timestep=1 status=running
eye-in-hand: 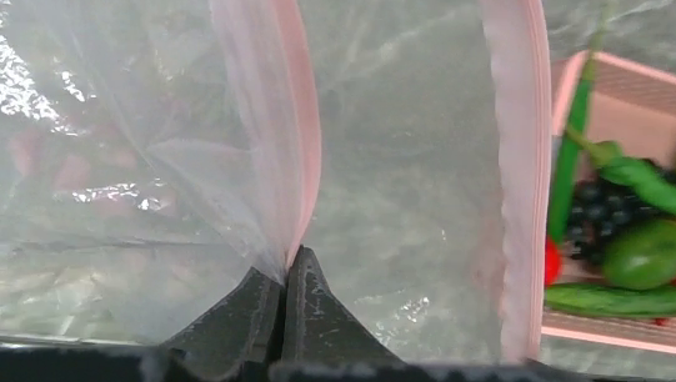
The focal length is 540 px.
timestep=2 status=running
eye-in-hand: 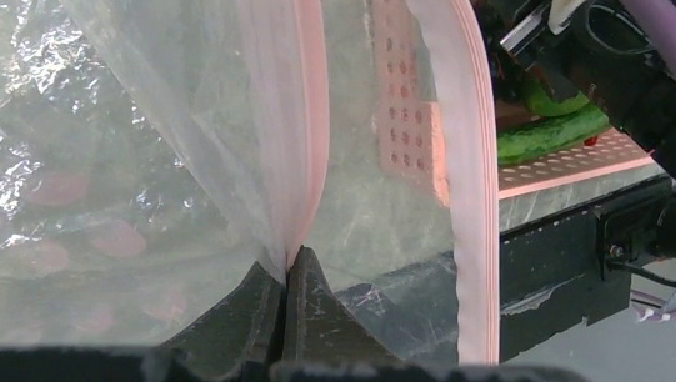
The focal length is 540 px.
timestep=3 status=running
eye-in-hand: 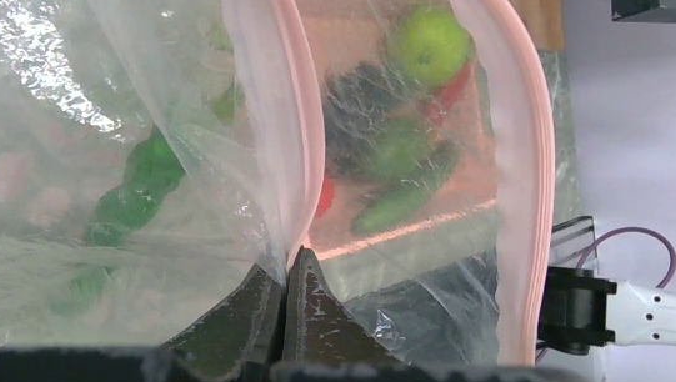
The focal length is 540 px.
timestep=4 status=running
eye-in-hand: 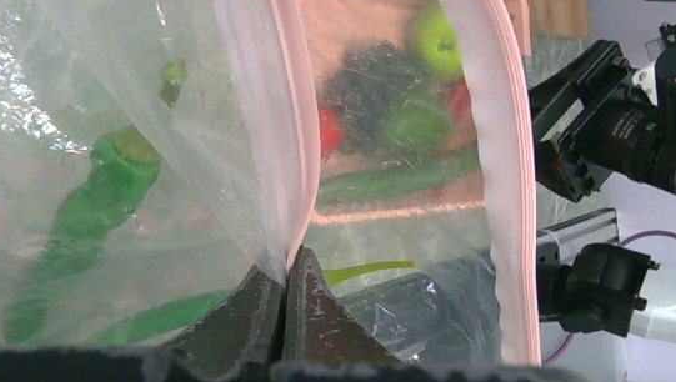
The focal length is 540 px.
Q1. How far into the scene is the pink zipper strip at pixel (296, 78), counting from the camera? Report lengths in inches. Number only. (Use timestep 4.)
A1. 5.0

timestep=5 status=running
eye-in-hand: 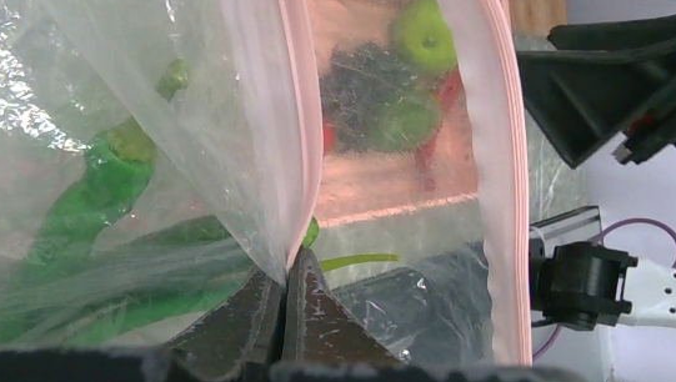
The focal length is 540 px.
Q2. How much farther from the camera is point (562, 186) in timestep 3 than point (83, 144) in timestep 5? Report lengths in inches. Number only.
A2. 18.8

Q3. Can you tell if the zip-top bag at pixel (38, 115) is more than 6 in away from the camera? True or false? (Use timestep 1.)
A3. True

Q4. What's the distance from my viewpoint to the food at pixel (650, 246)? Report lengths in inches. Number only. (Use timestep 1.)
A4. 17.1

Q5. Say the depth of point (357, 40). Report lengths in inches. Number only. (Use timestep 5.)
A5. 20.4

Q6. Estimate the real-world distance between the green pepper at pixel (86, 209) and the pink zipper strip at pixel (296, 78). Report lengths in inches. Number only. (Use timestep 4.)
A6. 10.3

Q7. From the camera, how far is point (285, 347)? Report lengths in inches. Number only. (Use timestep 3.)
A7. 3.3

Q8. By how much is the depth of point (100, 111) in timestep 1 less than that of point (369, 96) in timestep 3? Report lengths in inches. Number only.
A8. 6.5

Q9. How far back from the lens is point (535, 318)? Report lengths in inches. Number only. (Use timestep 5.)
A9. 23.4

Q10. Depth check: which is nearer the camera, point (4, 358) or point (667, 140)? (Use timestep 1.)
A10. point (4, 358)

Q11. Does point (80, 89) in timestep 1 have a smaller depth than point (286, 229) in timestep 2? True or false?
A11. False

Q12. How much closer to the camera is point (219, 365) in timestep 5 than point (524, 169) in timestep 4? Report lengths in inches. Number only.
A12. 3.2

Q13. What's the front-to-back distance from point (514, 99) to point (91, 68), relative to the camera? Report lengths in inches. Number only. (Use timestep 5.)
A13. 7.9

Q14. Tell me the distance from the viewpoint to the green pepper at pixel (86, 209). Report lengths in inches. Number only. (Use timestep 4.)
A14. 13.2

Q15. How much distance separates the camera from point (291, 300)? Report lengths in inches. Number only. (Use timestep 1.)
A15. 4.0

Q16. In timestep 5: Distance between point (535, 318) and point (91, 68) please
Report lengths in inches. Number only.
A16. 19.7

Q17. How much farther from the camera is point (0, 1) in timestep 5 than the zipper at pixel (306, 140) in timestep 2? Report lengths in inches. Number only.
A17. 7.1

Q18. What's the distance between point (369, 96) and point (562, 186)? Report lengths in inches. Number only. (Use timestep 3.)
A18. 17.3

